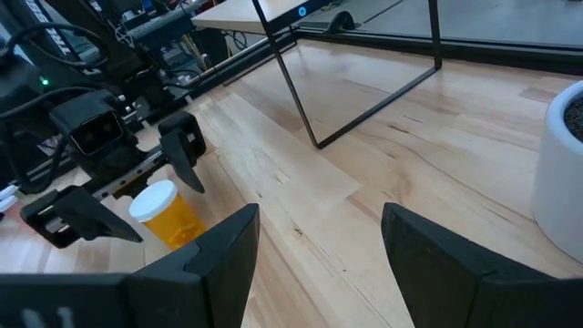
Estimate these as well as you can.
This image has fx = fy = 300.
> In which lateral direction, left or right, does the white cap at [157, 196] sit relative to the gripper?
left
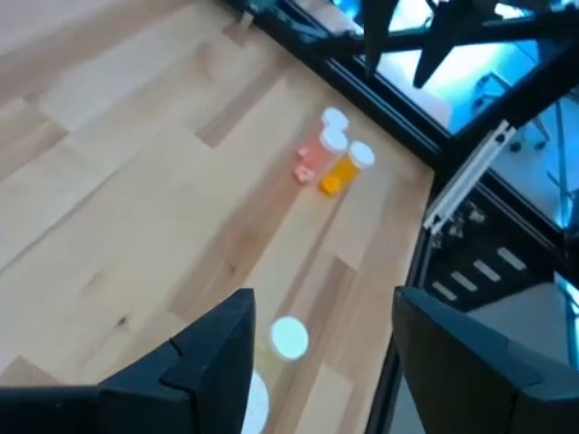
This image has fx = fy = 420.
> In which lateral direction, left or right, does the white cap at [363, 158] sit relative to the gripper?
right
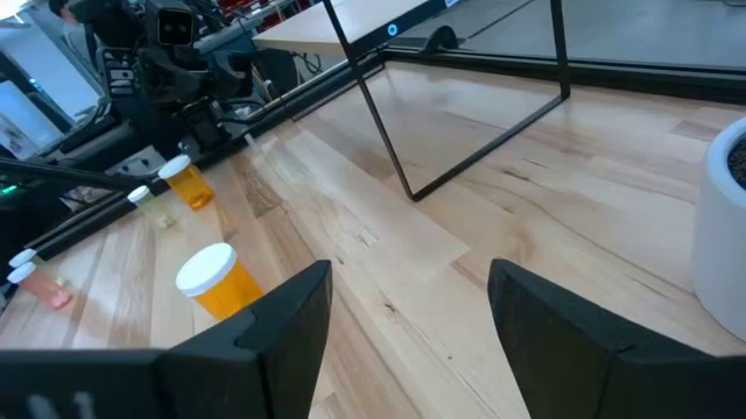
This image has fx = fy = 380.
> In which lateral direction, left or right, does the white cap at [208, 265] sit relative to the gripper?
left
